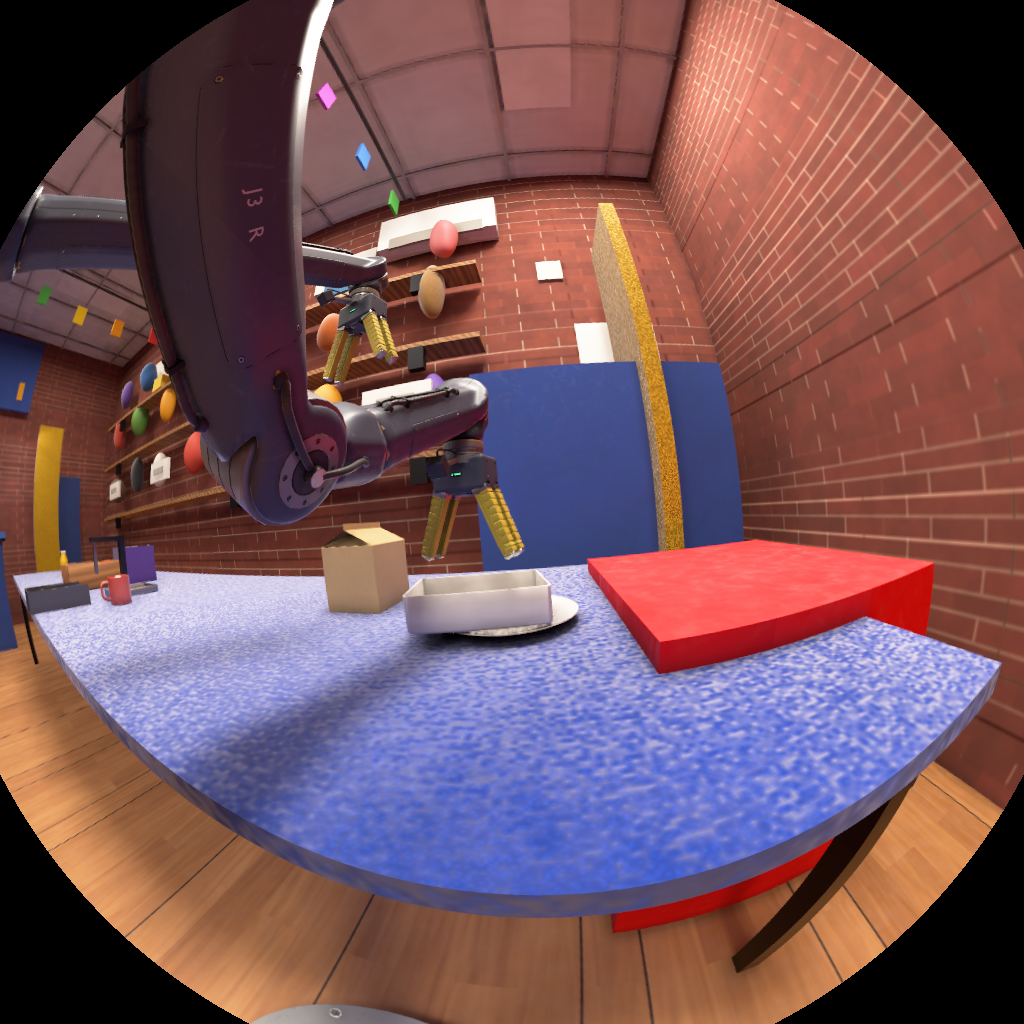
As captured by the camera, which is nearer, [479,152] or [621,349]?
[621,349]

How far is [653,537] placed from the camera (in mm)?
1392

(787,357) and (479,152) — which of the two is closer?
(787,357)

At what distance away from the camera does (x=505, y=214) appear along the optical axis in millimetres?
2124

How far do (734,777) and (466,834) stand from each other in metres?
0.177

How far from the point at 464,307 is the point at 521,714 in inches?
98.47

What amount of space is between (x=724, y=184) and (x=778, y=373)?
126.3 centimetres

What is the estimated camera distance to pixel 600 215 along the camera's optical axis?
135.2cm

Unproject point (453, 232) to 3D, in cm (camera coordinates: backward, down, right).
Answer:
(-190.8, -201.5, -42.2)

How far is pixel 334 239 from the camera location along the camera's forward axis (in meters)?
2.290

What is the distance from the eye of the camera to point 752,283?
1.313m

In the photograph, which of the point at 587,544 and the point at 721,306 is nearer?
the point at 587,544

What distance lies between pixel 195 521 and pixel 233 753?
3.657 m

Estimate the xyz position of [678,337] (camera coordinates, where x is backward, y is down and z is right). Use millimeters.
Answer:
(-1997, -1206, 1150)

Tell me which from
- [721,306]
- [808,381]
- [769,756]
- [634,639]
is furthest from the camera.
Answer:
[721,306]

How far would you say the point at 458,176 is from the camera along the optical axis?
6.686ft

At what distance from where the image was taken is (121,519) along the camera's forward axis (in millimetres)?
2582

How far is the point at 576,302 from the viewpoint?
206.9 cm

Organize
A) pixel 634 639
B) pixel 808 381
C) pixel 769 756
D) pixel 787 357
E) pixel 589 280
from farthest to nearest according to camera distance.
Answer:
pixel 589 280, pixel 787 357, pixel 808 381, pixel 634 639, pixel 769 756

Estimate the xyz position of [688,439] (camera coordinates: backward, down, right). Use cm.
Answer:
(-137.7, -32.1, 78.1)

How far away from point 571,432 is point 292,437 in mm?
1340

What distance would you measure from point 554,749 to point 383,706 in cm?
18.5

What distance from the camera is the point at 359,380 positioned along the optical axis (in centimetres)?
222.2
